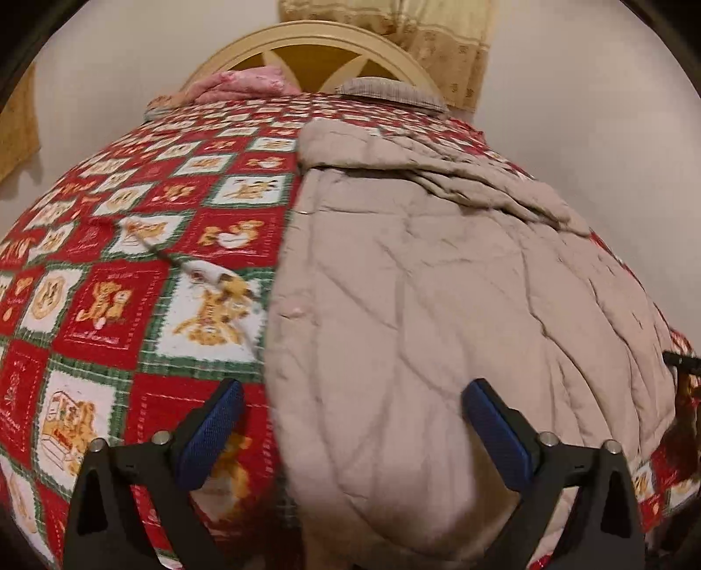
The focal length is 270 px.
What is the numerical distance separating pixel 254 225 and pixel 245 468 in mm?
171

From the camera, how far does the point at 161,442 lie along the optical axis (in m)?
0.06

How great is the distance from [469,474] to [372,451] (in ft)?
0.13

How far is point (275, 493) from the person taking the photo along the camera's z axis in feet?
0.26

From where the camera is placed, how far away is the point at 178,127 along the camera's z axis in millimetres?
492

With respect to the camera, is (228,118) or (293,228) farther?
(228,118)

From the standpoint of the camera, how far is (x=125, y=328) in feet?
0.37

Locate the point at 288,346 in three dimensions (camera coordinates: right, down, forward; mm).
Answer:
(-29, 19, 113)

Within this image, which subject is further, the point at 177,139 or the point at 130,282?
the point at 177,139

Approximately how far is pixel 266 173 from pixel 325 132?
0.325 feet

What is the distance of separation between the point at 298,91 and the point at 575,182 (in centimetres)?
163.6

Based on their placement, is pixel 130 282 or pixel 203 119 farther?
pixel 203 119

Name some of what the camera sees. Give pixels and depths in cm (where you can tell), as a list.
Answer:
- bed (131,245): 15.7 cm
- coat (438,272)
- striped pillow (389,89): 107.3 cm

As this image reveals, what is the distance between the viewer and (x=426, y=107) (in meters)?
1.13

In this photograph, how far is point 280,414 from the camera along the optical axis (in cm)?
9.6

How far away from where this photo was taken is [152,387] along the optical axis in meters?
0.10

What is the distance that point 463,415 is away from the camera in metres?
0.10

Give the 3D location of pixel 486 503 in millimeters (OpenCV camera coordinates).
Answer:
(50, 77, 74)
